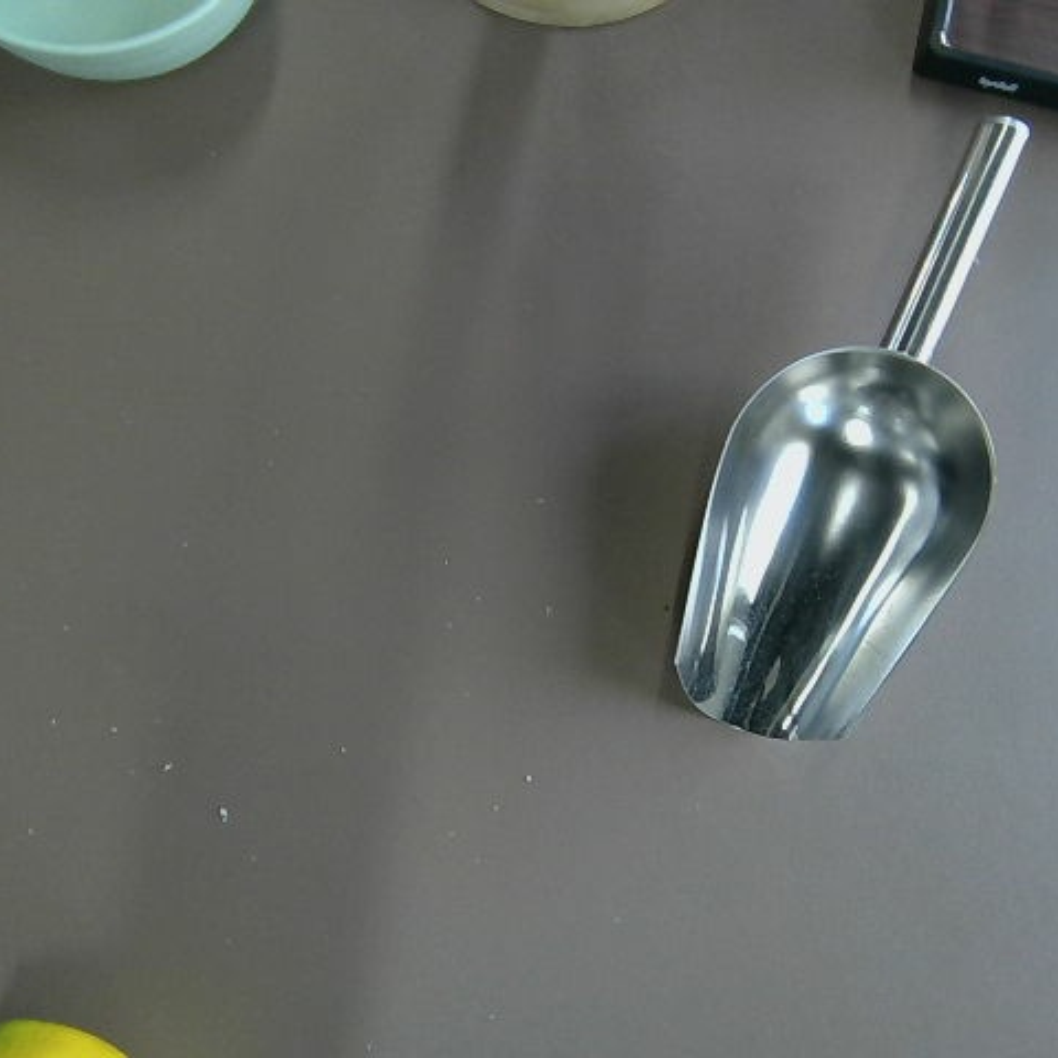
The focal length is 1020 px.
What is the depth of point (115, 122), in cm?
40.4
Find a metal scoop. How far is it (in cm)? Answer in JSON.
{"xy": [856, 472], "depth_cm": 37.8}
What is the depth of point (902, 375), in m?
0.358
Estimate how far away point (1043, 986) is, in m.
0.383
